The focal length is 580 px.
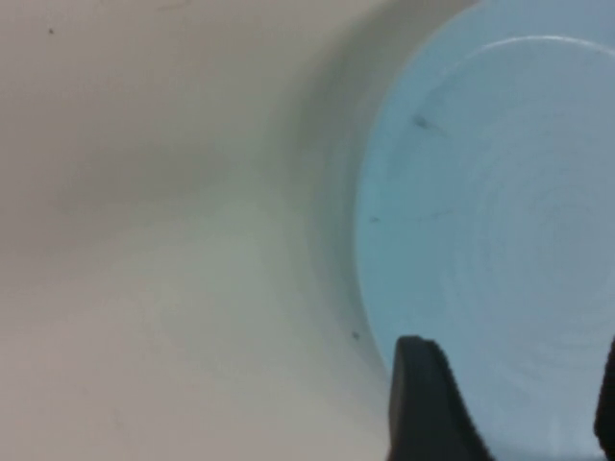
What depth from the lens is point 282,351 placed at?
0.219 m

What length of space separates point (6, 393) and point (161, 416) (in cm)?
5.2

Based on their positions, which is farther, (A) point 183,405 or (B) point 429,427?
(A) point 183,405

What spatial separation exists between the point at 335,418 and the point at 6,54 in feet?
0.585

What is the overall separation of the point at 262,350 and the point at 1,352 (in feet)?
0.291

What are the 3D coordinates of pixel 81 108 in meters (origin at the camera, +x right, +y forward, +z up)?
(-0.082, 0.212, 0.046)

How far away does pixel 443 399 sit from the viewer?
3.45 inches

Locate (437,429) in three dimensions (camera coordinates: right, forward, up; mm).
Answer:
(17, 79, -26)

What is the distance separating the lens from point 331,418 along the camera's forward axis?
0.718 feet

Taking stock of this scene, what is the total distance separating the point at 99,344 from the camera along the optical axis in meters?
0.204

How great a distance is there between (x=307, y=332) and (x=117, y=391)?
7.1 centimetres

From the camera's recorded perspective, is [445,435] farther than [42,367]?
No

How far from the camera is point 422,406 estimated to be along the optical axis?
85 mm

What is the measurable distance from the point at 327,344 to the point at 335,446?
0.037m

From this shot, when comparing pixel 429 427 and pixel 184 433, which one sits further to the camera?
pixel 184 433

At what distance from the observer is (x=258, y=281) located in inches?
8.68

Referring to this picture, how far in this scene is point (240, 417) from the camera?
0.708 ft

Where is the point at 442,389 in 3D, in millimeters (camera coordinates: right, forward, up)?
(20, 91, -24)

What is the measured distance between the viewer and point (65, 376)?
0.664 ft

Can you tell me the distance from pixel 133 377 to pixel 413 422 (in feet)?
0.490

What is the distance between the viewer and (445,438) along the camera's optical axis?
0.078m
